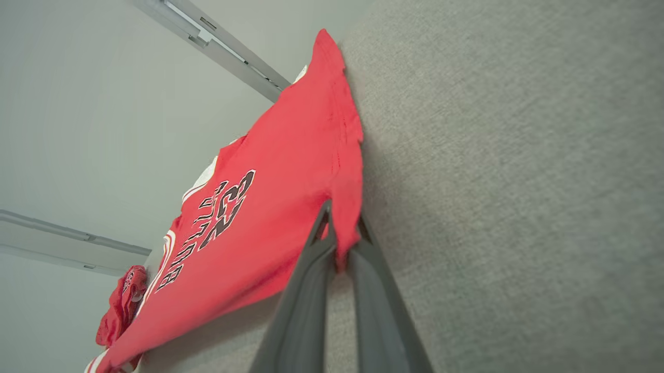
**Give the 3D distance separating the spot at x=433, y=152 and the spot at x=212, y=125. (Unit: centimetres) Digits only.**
73.9

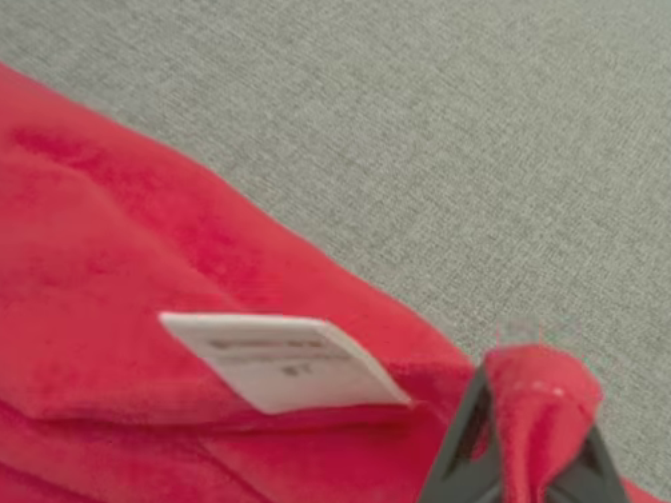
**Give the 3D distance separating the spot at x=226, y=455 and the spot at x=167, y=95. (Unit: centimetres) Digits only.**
11.0

